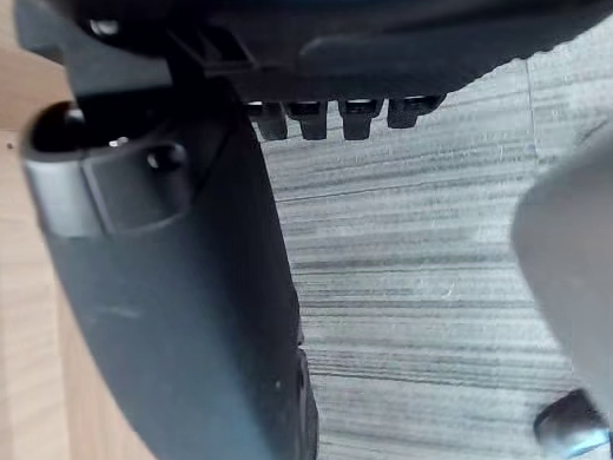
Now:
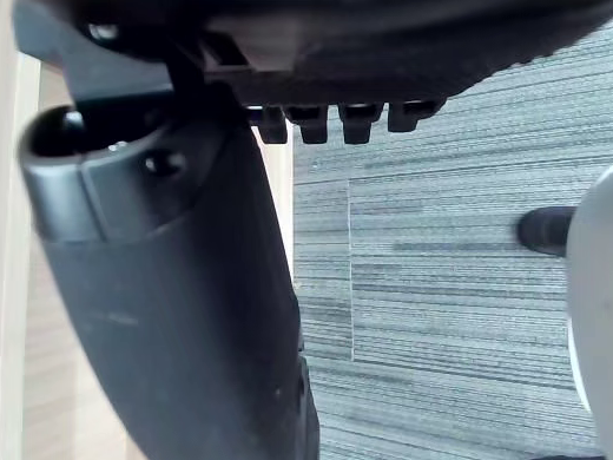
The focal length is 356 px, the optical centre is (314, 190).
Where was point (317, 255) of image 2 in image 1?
hidden
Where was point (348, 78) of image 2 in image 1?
on the gripper
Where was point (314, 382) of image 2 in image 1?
hidden
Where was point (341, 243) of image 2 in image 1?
hidden
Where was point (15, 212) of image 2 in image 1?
out of view
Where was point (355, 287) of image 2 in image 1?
hidden
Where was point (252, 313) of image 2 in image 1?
on the gripper
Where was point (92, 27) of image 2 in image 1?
on the gripper
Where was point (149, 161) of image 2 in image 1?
on the gripper
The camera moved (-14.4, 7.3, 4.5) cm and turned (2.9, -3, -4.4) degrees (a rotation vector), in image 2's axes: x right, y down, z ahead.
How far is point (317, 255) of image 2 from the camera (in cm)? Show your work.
Match in image 1: hidden, so can't triangulate
Estimated depth: about 66.9 cm
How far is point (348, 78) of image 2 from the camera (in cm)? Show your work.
Match in image 1: it moves with the camera, so can't triangulate
Estimated depth: about 6.1 cm
